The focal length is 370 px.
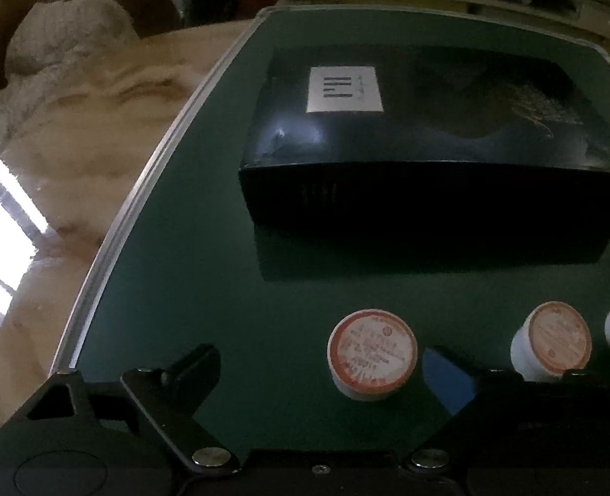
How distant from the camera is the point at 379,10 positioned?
0.456m

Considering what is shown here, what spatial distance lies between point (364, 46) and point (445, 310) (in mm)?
223

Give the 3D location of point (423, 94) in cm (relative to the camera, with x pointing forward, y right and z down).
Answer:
(22.6, 7.9, -10.4)

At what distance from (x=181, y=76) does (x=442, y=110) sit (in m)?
0.338

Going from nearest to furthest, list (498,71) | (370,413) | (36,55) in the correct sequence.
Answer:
(370,413), (498,71), (36,55)

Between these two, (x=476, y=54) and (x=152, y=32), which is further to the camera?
(x=152, y=32)

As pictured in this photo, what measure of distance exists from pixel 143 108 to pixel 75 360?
0.297 meters

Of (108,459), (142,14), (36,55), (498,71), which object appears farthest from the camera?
(142,14)

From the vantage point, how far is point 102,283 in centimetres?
22.2

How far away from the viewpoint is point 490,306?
0.185 meters

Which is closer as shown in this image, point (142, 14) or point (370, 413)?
point (370, 413)

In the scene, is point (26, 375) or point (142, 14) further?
point (142, 14)

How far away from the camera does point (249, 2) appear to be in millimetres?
1485

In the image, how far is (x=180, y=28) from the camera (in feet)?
4.003

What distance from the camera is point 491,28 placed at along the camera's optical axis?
412 millimetres

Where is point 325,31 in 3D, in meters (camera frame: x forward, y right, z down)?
(0.414, 0.024, -0.274)

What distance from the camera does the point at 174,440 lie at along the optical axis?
0.063m

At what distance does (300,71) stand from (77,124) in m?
0.316

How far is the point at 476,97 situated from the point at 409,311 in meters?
0.155

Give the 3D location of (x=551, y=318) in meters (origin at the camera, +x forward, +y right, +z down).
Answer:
(0.150, 0.121, 0.034)

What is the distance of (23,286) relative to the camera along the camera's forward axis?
0.244 meters

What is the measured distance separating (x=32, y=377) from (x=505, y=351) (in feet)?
0.983

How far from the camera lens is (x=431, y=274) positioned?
0.661 ft
